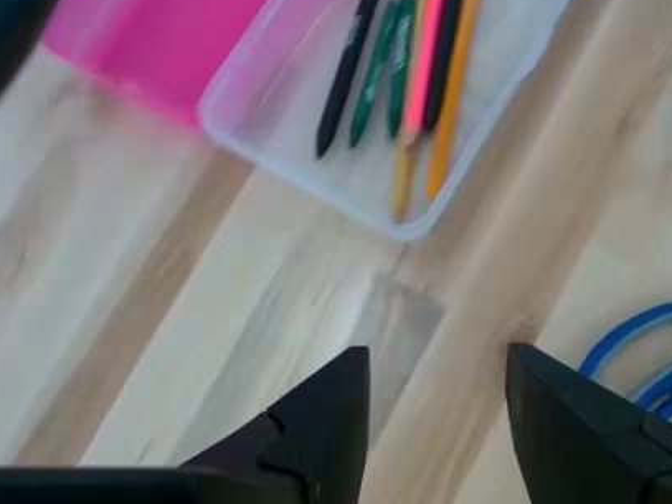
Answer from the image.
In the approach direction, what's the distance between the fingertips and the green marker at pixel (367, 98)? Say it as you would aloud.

twenty centimetres

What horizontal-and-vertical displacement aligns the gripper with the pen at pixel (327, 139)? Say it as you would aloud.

left four centimetres, up three centimetres

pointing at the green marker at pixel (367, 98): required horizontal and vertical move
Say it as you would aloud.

left two centimetres, up five centimetres

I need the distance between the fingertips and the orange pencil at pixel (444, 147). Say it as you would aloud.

eighteen centimetres

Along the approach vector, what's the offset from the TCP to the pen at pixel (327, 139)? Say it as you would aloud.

nineteen centimetres

